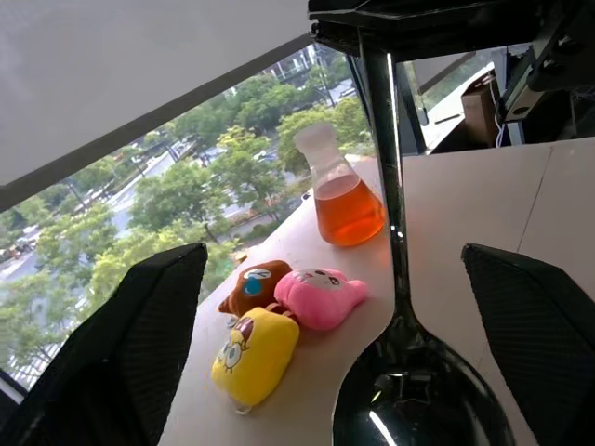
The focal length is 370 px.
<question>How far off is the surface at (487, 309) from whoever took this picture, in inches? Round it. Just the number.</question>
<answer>4</answer>
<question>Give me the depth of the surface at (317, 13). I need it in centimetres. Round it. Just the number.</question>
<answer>12</answer>
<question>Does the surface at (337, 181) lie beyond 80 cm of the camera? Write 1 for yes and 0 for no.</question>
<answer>0</answer>
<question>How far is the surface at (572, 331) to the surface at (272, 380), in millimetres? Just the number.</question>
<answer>308</answer>
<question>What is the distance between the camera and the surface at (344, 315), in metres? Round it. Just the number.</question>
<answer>0.36</answer>
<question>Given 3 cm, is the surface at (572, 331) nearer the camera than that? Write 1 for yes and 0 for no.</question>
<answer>0</answer>
